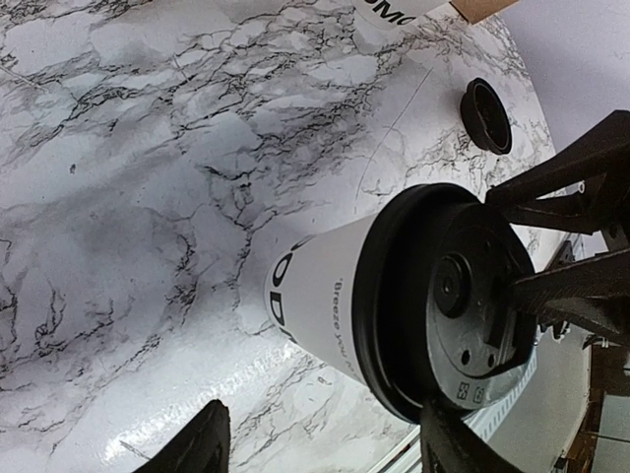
Which one is less deep in the scene, point (435, 289) or point (198, 375)? Answer in JSON.
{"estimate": "point (435, 289)"}

distance from camera to point (135, 152)? Report lengths in cm. Answer in JSON.
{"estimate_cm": 15.5}

Point (435, 289) and point (215, 93): distance? Report lengths in cm. Answer in JSON.
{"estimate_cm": 16.8}

Is point (126, 119) farther from the camera than point (311, 444)? Answer in JSON.
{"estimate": false}

Which has the larger depth value, point (75, 168) or point (215, 93)? Answer in JSON.
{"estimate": "point (215, 93)"}

